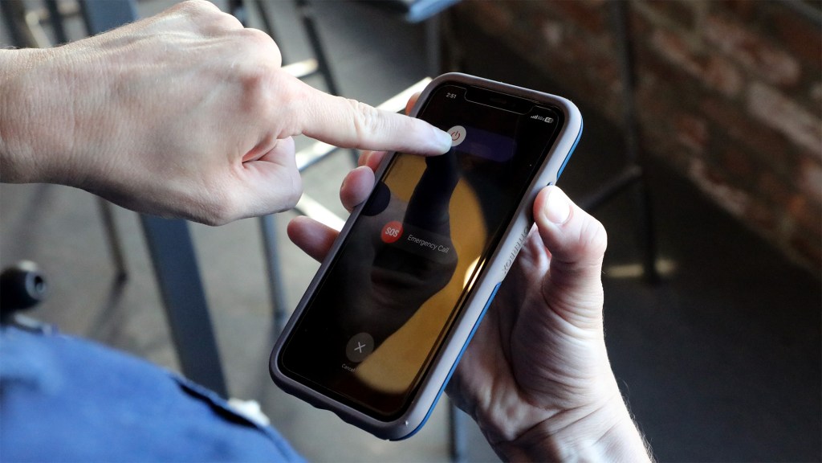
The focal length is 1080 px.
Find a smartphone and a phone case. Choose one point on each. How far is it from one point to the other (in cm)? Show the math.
Smartphone: pixel (425, 256), depth ≈ 41.3 cm
Phone case: pixel (478, 292), depth ≈ 39.4 cm
Difference across the image ≈ 2.3 cm
Depth difference = 41.3 − 39.4 = 1.9 cm
Total distance = √(difference across the image² + depth difference²) = √(2.3² + 1.9²) = 3.0 cm
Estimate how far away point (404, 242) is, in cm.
41.8
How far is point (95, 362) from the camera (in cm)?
28.4
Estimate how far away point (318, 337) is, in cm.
41.3
